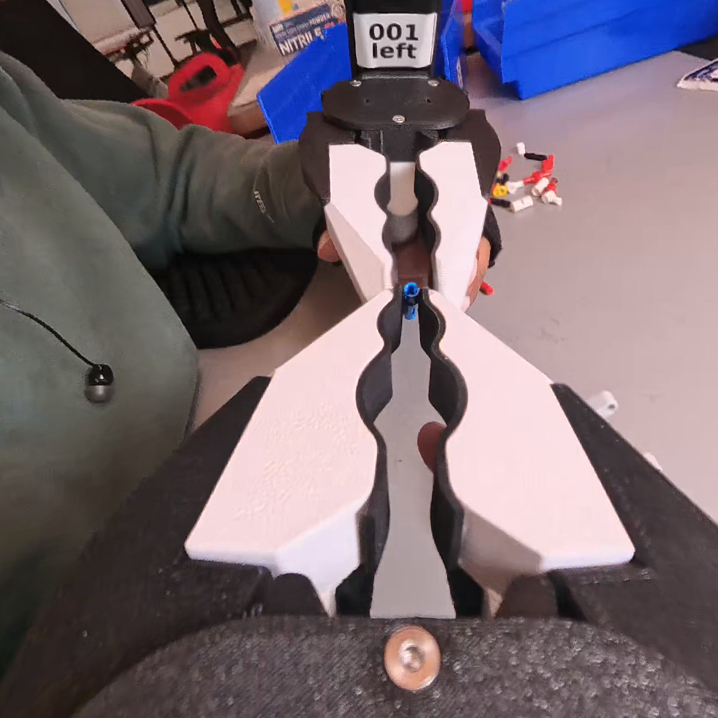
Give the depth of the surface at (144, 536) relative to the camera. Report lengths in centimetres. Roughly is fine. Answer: 7 centimetres.
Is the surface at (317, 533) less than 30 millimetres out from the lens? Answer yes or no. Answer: No.
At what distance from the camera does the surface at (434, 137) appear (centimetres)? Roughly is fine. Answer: 21 centimetres.
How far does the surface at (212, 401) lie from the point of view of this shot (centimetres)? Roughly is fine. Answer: 34 centimetres.
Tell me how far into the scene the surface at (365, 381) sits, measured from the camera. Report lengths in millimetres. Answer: 96 millimetres.
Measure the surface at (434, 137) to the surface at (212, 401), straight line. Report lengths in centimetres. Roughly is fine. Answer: 23 centimetres.
